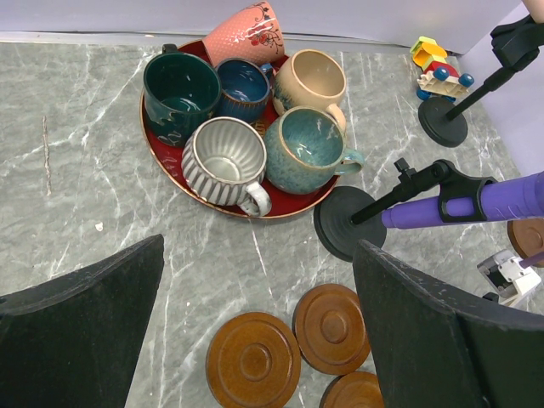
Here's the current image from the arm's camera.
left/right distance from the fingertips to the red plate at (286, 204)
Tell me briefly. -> 2.4cm to the right.
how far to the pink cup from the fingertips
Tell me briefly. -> I estimate 39.3cm.
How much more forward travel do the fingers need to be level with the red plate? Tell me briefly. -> About 21.3cm.
